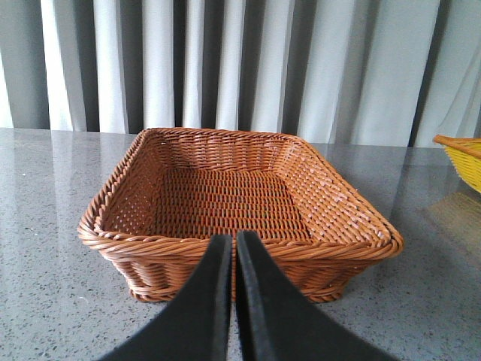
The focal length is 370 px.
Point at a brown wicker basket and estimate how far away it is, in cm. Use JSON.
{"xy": [186, 186], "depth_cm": 49.0}
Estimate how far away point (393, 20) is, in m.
0.761
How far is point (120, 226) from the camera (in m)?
0.311
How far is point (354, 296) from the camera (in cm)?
31.0
